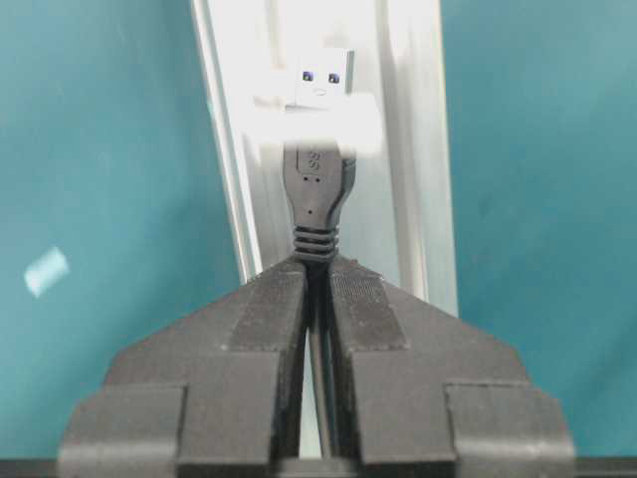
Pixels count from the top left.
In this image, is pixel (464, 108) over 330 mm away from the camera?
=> No.
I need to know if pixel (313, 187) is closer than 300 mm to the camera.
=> Yes.
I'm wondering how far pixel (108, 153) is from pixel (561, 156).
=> Around 144 mm.
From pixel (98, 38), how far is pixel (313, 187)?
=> Around 69 mm.
